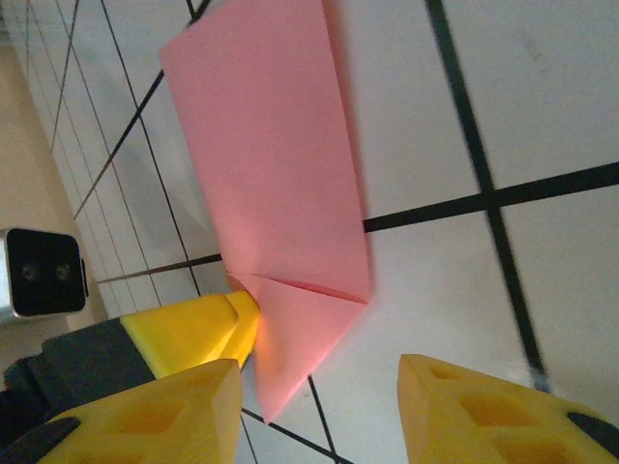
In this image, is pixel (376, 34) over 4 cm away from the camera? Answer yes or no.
Yes
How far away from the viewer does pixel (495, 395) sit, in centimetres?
The camera is 7.0 cm from pixel (495, 395).
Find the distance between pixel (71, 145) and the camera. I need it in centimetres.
Roughly 43.2 cm.
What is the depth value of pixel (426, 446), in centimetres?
It's roughly 7.1 cm from the lens.
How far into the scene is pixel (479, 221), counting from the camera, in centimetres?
I'd say 9.0 cm.
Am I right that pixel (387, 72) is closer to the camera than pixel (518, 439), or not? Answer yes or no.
No
